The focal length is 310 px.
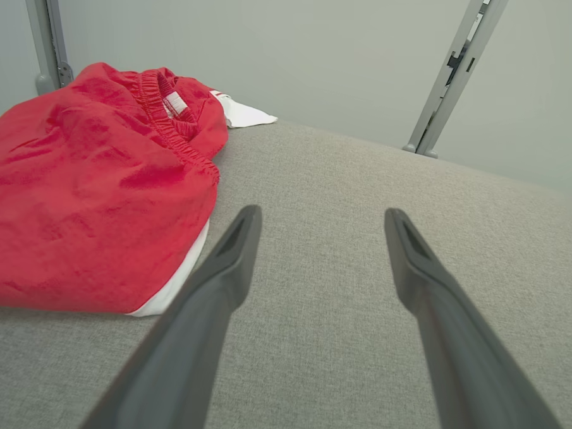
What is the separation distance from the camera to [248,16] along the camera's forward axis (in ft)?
2.381

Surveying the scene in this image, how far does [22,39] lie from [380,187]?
80.5 cm

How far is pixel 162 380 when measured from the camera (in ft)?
0.195

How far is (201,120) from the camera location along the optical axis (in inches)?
13.69

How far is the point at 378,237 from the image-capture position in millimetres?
303

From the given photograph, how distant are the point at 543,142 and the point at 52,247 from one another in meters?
1.083

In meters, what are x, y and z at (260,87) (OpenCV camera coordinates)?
(-0.068, -0.347, 0.828)

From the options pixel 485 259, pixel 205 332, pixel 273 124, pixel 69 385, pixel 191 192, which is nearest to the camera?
pixel 205 332

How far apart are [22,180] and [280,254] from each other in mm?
195

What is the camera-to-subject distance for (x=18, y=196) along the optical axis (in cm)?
21.6

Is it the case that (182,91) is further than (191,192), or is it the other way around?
(182,91)

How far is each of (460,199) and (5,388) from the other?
17.98 inches

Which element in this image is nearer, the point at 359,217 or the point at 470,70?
the point at 359,217

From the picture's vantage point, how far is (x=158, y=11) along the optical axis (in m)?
0.746

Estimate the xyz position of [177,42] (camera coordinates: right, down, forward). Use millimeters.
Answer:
(-278, -442, 786)

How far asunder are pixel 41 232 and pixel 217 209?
0.435ft

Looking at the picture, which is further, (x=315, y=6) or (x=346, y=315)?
(x=315, y=6)

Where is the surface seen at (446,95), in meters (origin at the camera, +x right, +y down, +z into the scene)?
(0.430, -0.321, 0.774)

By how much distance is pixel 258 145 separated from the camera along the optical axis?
1.337 ft

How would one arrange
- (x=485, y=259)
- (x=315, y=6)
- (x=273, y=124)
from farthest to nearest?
(x=315, y=6) > (x=273, y=124) > (x=485, y=259)

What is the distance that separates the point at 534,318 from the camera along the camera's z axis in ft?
0.850

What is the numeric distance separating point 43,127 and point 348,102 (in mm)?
718

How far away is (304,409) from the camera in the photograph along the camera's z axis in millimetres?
193
